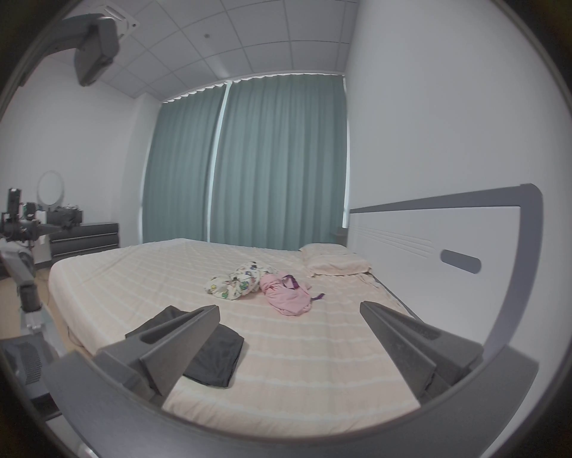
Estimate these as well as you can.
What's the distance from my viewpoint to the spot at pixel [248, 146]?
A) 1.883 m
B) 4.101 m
A
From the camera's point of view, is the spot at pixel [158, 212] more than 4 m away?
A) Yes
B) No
B
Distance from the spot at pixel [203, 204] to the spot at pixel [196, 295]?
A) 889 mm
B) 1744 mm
B
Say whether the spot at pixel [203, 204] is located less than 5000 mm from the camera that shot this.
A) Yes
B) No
A
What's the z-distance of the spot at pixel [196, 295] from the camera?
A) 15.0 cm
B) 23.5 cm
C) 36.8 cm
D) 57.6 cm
D
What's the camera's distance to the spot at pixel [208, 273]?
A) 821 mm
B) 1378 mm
A
